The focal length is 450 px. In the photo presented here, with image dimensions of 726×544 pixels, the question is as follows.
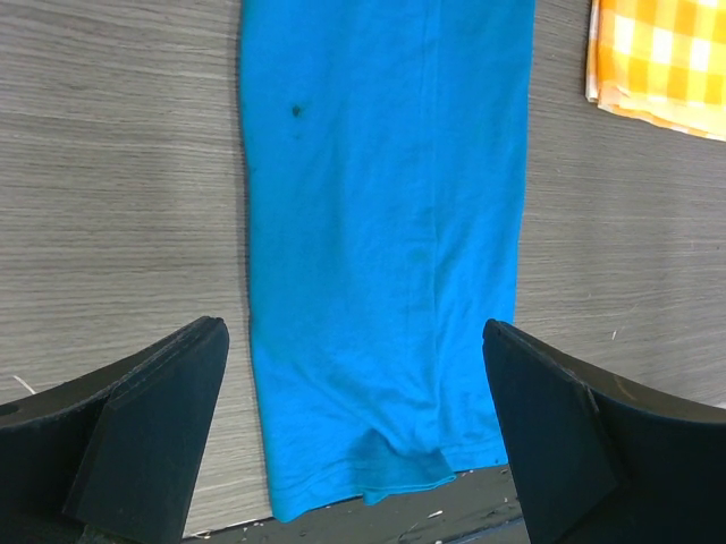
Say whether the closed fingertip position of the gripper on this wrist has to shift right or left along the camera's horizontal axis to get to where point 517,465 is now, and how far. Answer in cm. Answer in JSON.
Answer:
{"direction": "right", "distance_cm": 4.5}

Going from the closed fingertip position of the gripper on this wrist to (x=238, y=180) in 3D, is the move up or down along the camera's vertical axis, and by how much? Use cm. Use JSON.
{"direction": "up", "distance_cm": 6.9}

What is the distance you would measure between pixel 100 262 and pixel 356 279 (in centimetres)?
13.9

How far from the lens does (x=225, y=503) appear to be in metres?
0.268

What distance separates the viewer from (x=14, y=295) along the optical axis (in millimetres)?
206

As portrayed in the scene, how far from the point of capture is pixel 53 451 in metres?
0.065

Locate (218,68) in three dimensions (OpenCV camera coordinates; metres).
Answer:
(-0.075, -0.106, 0.227)

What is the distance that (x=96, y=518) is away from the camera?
0.250ft

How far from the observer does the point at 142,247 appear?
226 mm

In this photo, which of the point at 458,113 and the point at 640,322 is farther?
the point at 640,322

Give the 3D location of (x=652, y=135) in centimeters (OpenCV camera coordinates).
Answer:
(24.6, -11.8, 37.5)

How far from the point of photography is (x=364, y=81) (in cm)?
25.8

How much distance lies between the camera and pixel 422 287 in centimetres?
29.7

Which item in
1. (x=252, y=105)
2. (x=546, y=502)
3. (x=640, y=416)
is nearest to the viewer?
(x=640, y=416)

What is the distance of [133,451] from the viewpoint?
0.088 metres

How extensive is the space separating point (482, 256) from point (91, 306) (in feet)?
0.790

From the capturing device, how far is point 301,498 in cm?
28.2

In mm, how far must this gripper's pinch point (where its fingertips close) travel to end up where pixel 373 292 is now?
134

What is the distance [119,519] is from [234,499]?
21.0 centimetres

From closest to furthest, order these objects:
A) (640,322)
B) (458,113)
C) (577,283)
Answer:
(458,113) → (577,283) → (640,322)

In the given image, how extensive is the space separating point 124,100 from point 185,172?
0.043 m

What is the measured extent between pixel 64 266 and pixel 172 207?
0.190ft

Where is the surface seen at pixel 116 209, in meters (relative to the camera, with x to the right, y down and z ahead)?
(-0.122, -0.032, 0.218)

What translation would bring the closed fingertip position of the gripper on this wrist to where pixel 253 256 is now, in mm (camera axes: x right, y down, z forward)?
(-58, -28, 99)

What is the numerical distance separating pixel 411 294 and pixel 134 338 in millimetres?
165

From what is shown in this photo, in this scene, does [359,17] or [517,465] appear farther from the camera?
[359,17]
